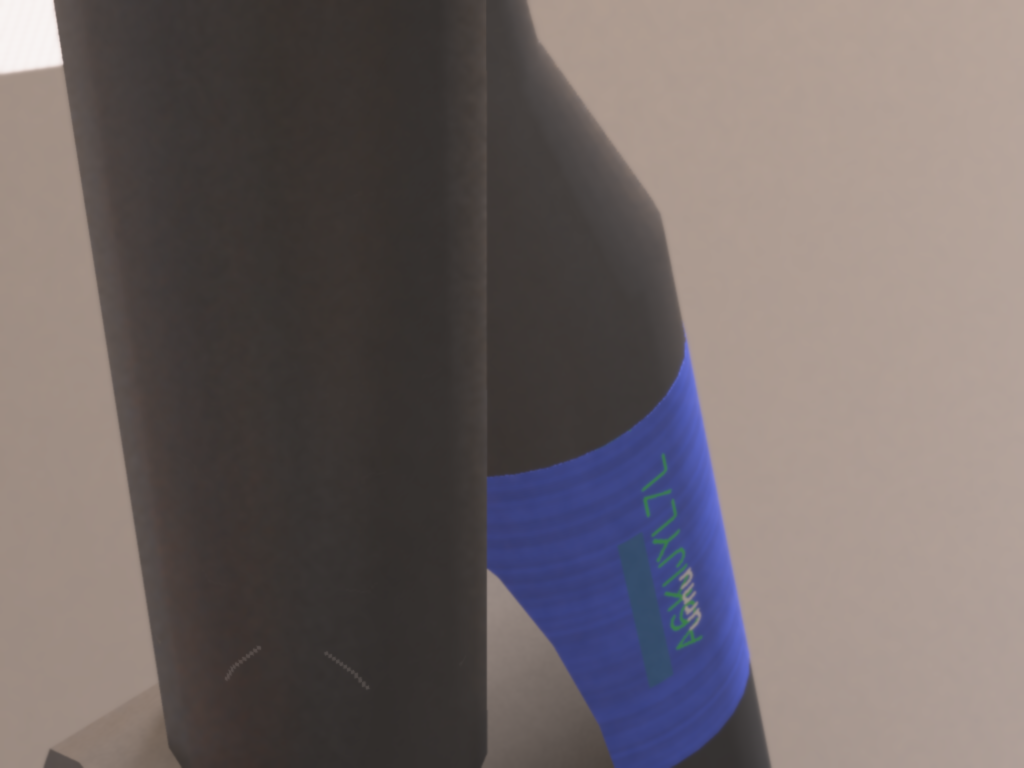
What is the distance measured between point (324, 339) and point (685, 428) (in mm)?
220

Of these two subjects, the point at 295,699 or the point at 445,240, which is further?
the point at 295,699

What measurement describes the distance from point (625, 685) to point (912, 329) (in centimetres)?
19.3

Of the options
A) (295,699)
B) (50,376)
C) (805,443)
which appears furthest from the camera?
(50,376)

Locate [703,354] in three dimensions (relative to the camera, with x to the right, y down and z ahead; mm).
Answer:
(44, -7, 742)

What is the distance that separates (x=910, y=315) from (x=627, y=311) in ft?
0.729

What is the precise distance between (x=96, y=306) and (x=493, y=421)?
29.4 cm

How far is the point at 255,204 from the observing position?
322 millimetres

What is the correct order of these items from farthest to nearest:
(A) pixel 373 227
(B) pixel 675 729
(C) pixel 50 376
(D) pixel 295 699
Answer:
(C) pixel 50 376 → (B) pixel 675 729 → (D) pixel 295 699 → (A) pixel 373 227

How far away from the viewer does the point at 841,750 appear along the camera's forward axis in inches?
24.97

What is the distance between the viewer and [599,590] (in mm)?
554

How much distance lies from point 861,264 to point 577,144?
246mm

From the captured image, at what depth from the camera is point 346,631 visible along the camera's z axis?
0.386 m

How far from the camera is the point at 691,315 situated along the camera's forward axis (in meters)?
0.755

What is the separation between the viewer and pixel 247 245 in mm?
327

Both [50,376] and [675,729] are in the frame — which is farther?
[50,376]

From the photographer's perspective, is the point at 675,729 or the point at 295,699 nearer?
the point at 295,699

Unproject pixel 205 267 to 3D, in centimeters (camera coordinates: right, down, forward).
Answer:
(-3.1, -1.2, 33.1)

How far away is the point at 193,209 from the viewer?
0.324 metres

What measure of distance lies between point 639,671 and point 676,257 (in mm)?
223

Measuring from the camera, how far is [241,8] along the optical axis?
29.9 cm

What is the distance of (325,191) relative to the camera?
0.322 m

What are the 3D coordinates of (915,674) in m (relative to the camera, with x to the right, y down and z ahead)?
(0.081, 0.058, 0.647)
